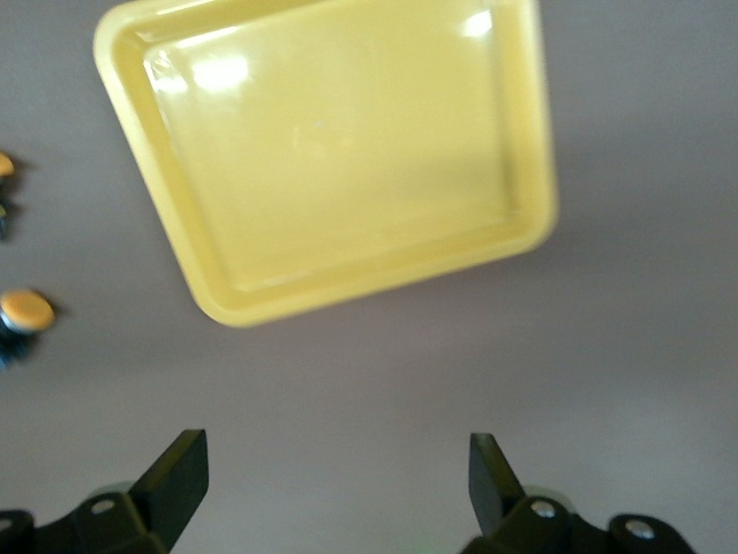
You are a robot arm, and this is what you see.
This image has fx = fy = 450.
- Which is at a greater distance from the camera, the surface at <436, 507> or the surface at <399, 24>?
A) the surface at <399, 24>
B) the surface at <436, 507>
- B
- Compute the depth of the tray at <334, 150> in camera coordinates.
A) 18.5cm
B) 39.8cm
- B
- What distance is the yellow cap at <27, 309> from the camera at?
A) 80.0cm
B) 39.4cm
- B
